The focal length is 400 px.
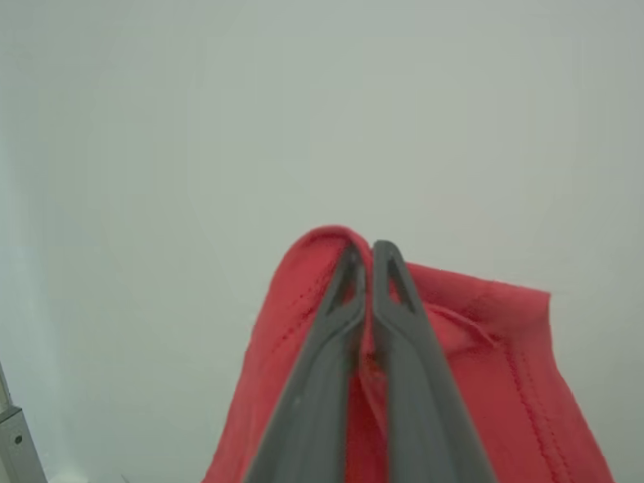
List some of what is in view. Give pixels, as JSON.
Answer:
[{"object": "garment", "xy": [494, 341]}]

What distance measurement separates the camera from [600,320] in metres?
0.395

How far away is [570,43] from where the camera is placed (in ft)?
1.261

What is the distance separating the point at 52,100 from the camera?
0.552 metres

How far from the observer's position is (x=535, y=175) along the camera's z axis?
40.5 centimetres

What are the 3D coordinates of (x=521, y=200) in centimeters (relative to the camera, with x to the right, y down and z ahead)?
(21.8, -4.6, 41.3)

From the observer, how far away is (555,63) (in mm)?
391

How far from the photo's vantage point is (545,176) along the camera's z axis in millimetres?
401

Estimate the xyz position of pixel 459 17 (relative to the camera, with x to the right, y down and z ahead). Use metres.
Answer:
(0.150, -0.246, 0.416)

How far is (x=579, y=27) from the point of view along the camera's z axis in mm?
381

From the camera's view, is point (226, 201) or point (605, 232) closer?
point (605, 232)

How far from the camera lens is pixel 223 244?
0.544m

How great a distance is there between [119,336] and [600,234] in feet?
2.163

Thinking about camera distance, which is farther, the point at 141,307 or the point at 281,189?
the point at 141,307

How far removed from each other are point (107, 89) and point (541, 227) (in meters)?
0.559

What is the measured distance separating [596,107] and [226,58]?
421 mm

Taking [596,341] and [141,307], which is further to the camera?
[141,307]

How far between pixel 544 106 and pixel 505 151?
0.060 meters
